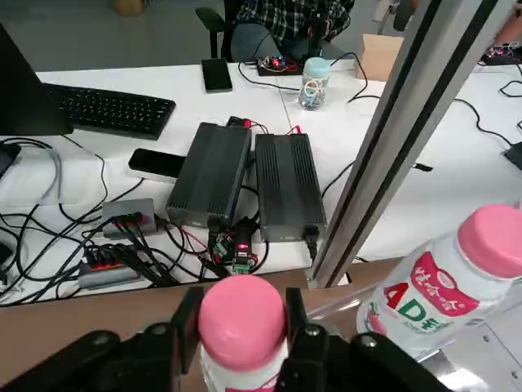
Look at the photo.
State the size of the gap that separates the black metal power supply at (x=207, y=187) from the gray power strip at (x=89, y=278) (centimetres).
~11 centimetres.
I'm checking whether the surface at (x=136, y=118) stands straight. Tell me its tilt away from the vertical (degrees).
~88 degrees.
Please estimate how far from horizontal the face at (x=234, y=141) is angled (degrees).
~0 degrees.
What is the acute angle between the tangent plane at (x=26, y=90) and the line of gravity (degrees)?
~3 degrees.
